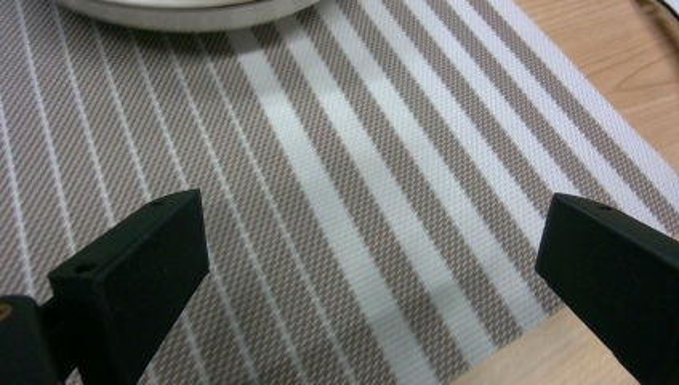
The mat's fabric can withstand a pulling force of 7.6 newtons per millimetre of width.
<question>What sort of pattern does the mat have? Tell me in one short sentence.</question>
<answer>It has white stripes of different widths on a woven grey-brown background.</answer>
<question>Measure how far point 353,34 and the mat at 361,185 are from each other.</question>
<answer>Best guess: 79 millimeters.</answer>
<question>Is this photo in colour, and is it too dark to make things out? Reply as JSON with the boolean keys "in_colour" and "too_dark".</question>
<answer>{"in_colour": true, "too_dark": false}</answer>
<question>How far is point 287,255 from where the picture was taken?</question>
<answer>It's 118 millimeters away.</answer>
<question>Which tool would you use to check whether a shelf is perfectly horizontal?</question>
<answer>A spirit level</answer>
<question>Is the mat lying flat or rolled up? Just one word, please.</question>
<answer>Flat</answer>
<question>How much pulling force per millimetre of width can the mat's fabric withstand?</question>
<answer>7.6 newtons per millimetre</answer>
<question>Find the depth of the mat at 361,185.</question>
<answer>It's 132 millimeters away.</answer>
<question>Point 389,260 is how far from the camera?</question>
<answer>Point 389,260 sits about 121 millimeters away.</answer>
